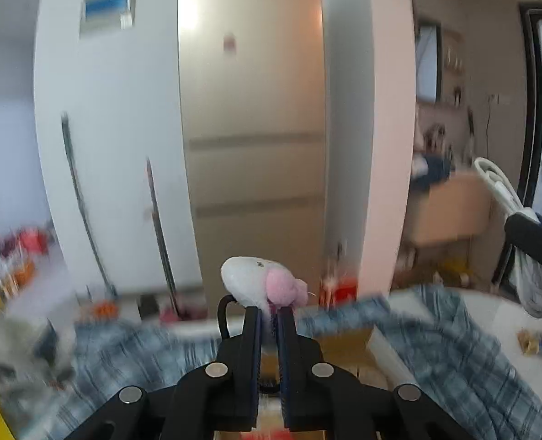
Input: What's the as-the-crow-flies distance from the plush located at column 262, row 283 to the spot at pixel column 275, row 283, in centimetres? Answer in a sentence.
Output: The real-world distance between the plush located at column 262, row 283 and the spot at pixel column 275, row 283 is approximately 0.6 centimetres.
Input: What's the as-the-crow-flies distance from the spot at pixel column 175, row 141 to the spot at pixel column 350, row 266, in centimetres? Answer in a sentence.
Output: The real-world distance between the spot at pixel column 175, row 141 and the spot at pixel column 350, row 266 is approximately 115.1 centimetres.
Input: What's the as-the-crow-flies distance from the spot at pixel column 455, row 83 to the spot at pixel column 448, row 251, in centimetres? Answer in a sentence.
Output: The real-world distance between the spot at pixel column 455, row 83 and the spot at pixel column 448, row 251 is approximately 139.5 centimetres.
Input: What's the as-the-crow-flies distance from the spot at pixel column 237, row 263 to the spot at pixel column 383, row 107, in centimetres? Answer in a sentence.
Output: The real-world distance between the spot at pixel column 237, row 263 and the spot at pixel column 383, row 107 is approximately 121.3 centimetres.
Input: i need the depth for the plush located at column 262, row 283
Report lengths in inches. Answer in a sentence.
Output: The plush located at column 262, row 283 sits 4.9 inches from the camera.
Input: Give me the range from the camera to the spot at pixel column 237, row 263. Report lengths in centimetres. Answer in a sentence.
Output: The range from the camera to the spot at pixel column 237, row 263 is 13.2 centimetres.
